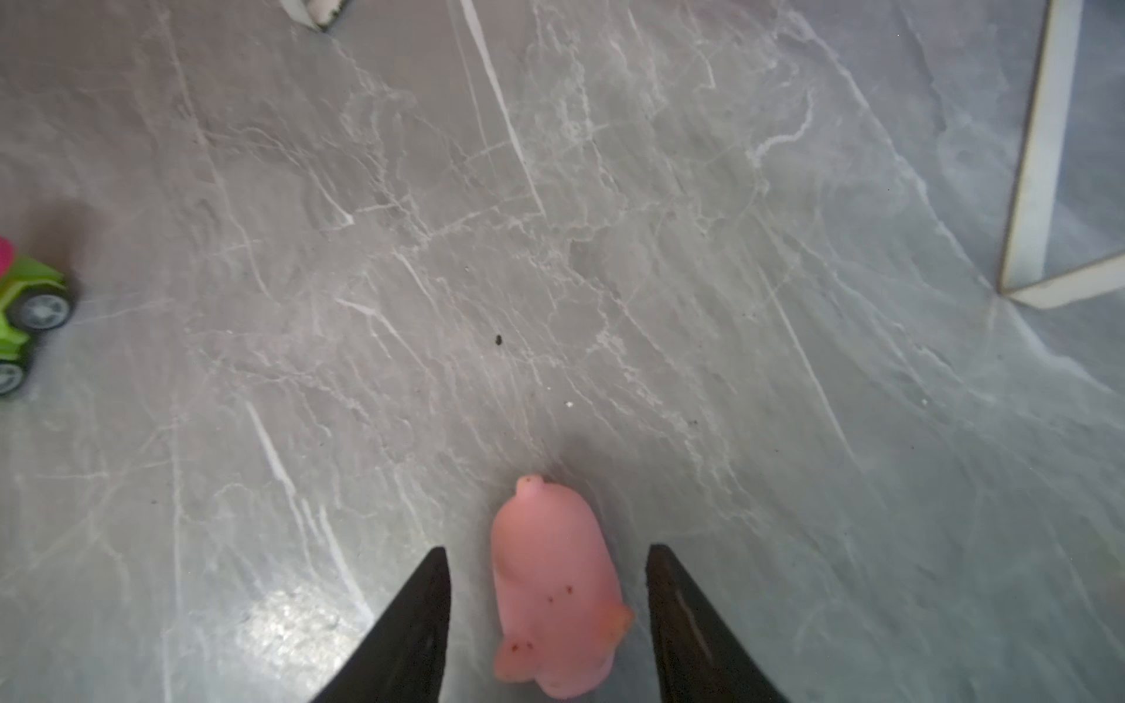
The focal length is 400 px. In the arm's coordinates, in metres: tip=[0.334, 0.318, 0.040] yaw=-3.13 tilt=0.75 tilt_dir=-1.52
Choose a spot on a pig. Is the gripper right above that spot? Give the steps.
Pig: pixel (564, 613)
Going straight down, the gripper lands at: (544, 564)
Offset right in the image ≈ 0.005 m
Offset up in the image ≈ -0.009 m
Image right, in the arm's axes = (cos(yaw), sin(yaw)) = (cos(-3.13), sin(-3.13)) = (-1.000, -0.012)
Image up, in the arm's axes = (-sin(yaw), cos(yaw)) = (0.012, -1.000)
Move = offset right * image right + offset up * image up = 0.005 * (-1.000, -0.012) + (-0.009) * (0.012, -1.000) = (-0.005, 0.009) m
Target = tip + move = (0.334, 0.318) + (-0.005, 0.009) = (0.329, 0.327) m
Length of the move = sqrt((-0.005)^2 + 0.009^2) = 0.010 m
Lined up (within 0.02 m)? 0.010 < 0.02, so yes
